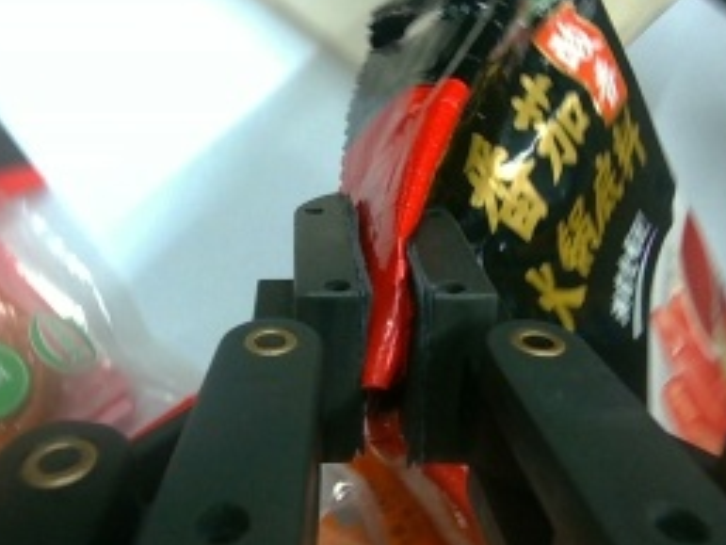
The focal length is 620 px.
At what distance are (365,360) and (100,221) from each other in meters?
0.122

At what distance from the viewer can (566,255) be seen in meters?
0.141

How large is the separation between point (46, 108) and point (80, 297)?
6.7 centimetres

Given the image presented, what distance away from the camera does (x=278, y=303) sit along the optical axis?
9.7cm

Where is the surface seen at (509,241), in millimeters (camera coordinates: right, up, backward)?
(30, 6, -129)

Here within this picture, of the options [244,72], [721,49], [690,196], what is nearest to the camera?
[244,72]

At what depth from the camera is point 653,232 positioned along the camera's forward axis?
165 mm

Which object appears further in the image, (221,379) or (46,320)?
(46,320)

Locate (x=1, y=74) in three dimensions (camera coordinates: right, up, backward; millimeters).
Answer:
(-115, 63, -188)

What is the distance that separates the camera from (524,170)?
0.136 meters

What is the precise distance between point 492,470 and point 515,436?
0.014 metres

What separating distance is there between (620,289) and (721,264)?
16.9 cm

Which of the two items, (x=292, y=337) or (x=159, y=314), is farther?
(x=159, y=314)

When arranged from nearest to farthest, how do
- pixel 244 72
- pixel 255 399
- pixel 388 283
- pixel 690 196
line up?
1. pixel 255 399
2. pixel 388 283
3. pixel 244 72
4. pixel 690 196

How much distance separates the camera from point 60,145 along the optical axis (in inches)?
7.29

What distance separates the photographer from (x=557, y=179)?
142 millimetres

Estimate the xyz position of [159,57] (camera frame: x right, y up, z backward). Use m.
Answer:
(-0.073, 0.077, -0.216)

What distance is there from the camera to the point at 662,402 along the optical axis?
0.151 meters

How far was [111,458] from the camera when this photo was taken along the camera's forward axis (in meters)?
0.059

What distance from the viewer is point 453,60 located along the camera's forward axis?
11.8cm

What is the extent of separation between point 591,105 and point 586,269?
4.2cm

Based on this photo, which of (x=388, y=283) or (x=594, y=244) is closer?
(x=388, y=283)

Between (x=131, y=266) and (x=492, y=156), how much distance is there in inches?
4.25
